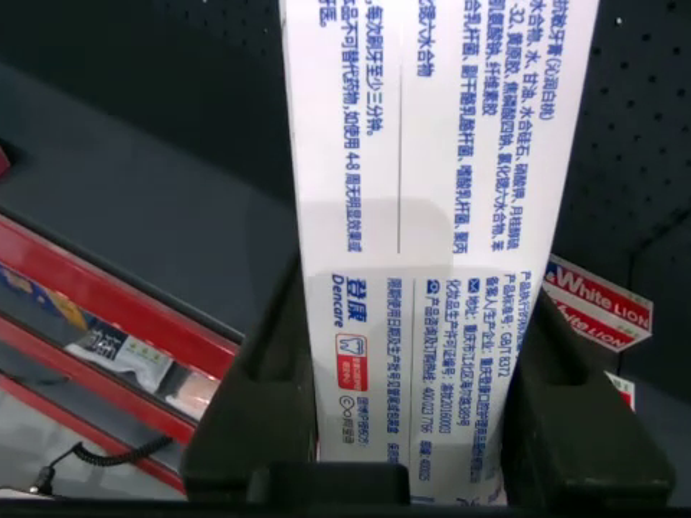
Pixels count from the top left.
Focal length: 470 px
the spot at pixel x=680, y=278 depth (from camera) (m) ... 0.489
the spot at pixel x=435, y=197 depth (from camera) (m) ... 0.070
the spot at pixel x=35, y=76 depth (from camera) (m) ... 0.450
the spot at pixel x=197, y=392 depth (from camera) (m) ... 0.707
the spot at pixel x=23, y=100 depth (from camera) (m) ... 0.433
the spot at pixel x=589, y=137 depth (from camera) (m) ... 0.427
